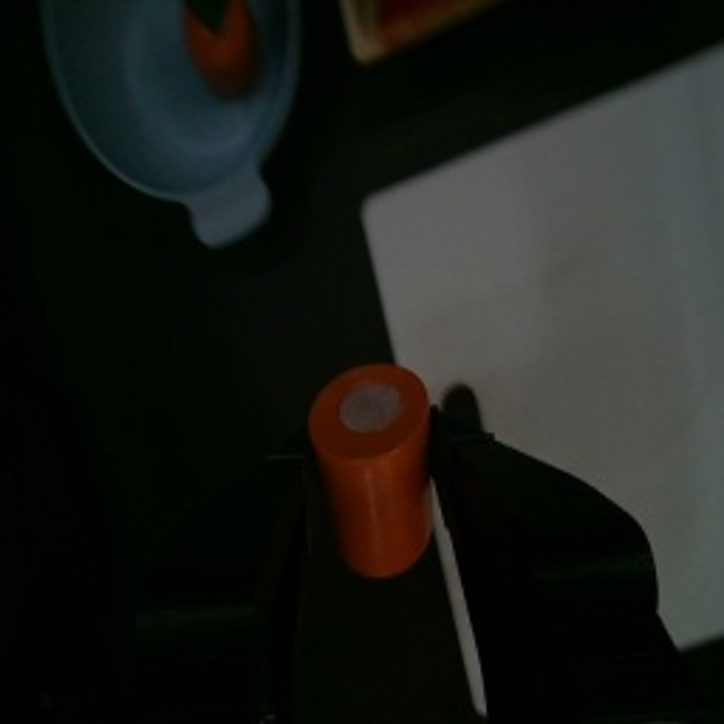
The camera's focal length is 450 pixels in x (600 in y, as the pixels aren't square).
What's the as-the-crow-flies distance from the spot at pixel column 663, row 547 to the spot at pixel column 598, row 476? (in centimetres) A rough figure will do. Digits only.
=> 7
10 cm — is the spot at pixel column 663, row 547 closer than that to the camera? Answer yes or no.
=> No.
Depth estimate for the spot at pixel column 598, row 476, please. (in centimetres) A rough figure will do. Digits only.
=> 35
Tell me how far into the scene the spot at pixel column 632, row 501 sits, measured from the camera. (in centimetres) A rough figure will do. Digits only.
=> 35
